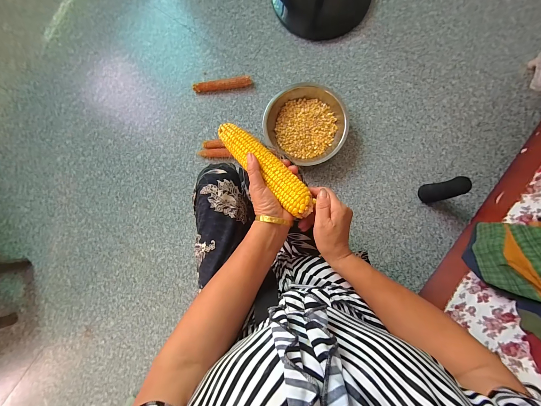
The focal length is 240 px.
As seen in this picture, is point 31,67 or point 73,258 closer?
point 73,258

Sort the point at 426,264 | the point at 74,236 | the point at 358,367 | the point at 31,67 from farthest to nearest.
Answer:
the point at 31,67 → the point at 74,236 → the point at 426,264 → the point at 358,367

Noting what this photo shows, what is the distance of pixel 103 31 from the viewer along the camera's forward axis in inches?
39.48

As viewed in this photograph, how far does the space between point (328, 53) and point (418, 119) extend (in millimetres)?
411

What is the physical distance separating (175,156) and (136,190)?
0.636 ft

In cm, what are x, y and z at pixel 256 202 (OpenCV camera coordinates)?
(-2.1, 0.0, 35.8)

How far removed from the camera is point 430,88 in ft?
2.84

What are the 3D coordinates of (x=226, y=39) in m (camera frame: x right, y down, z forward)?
(-0.172, -0.640, 0.940)

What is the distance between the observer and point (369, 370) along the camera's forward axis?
0.18m

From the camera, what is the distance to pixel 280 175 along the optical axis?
1.177 ft

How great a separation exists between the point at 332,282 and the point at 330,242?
0.07m

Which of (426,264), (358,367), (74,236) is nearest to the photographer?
(358,367)

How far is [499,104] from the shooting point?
2.790 feet

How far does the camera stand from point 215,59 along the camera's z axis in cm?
93.4

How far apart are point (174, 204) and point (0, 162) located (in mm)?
762

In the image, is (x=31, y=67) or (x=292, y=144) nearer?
(x=292, y=144)

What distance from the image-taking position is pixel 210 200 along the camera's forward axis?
442 millimetres

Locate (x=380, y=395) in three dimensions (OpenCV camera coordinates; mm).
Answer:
(77, 135, 168)

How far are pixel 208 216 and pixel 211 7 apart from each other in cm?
97.6

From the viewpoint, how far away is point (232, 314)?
11.79 inches

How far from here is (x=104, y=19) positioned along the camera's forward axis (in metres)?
1.02

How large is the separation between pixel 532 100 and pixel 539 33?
247mm

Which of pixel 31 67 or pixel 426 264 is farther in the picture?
pixel 31 67
